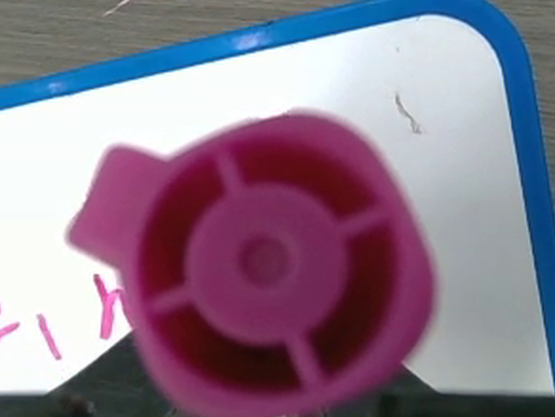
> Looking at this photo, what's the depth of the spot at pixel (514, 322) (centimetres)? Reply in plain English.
The spot at pixel (514, 322) lies at roughly 16.5 cm from the camera.
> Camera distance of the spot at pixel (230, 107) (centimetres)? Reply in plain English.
The depth of the spot at pixel (230, 107) is 16.7 cm.
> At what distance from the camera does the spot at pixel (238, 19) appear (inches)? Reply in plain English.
The depth of the spot at pixel (238, 19) is 13.4 in.
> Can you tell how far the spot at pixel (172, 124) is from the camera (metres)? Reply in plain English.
The camera is separated from the spot at pixel (172, 124) by 0.173 m.
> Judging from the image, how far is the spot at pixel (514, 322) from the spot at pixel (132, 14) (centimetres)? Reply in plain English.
From the spot at pixel (514, 322) to the spot at pixel (132, 14) it is 26.7 cm.
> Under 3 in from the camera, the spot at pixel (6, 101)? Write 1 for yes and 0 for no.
0
